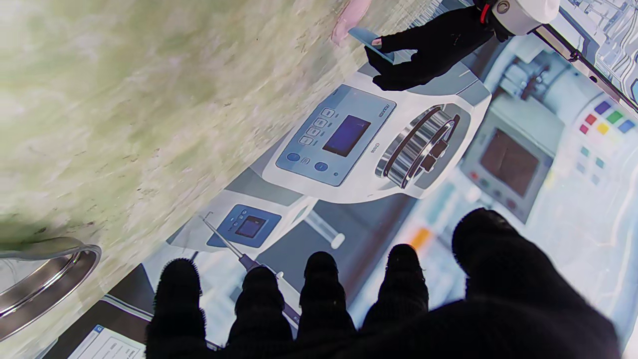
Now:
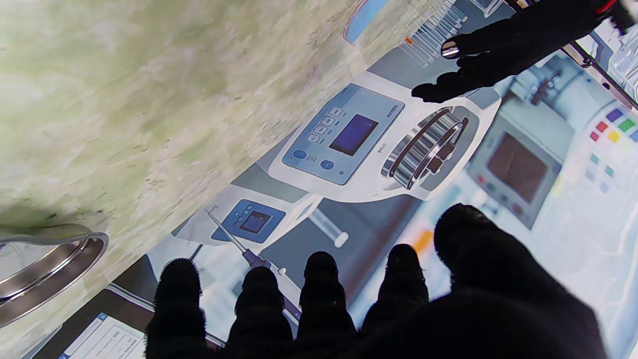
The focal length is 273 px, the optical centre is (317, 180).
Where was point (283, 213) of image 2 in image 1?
[278, 217]
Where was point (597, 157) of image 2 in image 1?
[588, 150]
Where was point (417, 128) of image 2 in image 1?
[410, 127]
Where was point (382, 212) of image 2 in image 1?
[377, 212]
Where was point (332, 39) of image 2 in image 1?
[321, 42]
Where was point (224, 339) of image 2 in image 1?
[223, 342]
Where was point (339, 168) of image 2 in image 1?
[333, 169]
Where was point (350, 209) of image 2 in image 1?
[345, 210]
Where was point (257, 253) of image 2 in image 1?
[254, 258]
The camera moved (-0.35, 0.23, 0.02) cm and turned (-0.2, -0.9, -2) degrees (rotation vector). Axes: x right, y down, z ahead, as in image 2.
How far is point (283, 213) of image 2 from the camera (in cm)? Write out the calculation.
Match in image 1: (278, 217)
Lens distortion: small
Without the rotation = (278, 217) rotated by (0.2, 0.9, 2) degrees = (281, 215)
Shift in x = 281 − 283 = -2 px, too small to triangulate
Estimated depth ≈ 60.2 cm
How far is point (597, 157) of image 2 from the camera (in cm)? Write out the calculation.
Match in image 1: (588, 150)
Lens distortion: small
Without the rotation = (588, 150) rotated by (0.2, 0.9, 2) degrees = (598, 158)
Shift in x = 598 − 597 = 1 px, too small to triangulate
Estimated depth ≈ 87.4 cm
